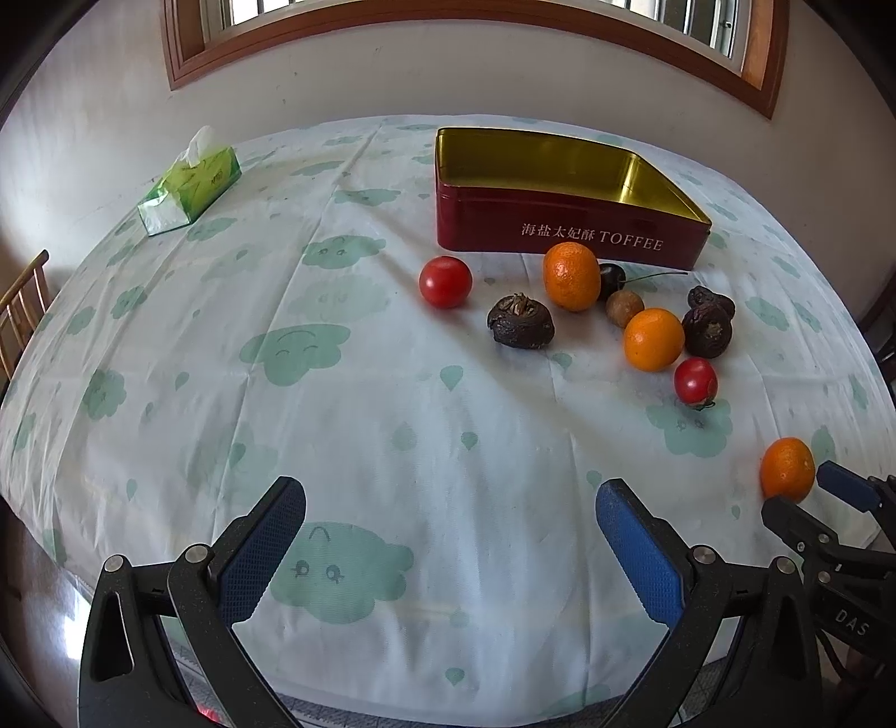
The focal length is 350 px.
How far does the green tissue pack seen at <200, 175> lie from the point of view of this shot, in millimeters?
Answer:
Approximately 287 millimeters.
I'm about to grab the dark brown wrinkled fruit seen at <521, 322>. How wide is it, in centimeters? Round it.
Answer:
Approximately 4 centimeters.
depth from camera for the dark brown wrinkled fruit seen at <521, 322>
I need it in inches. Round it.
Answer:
Approximately 7 inches.
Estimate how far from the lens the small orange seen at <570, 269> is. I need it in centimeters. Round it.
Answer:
Approximately 18 centimeters.
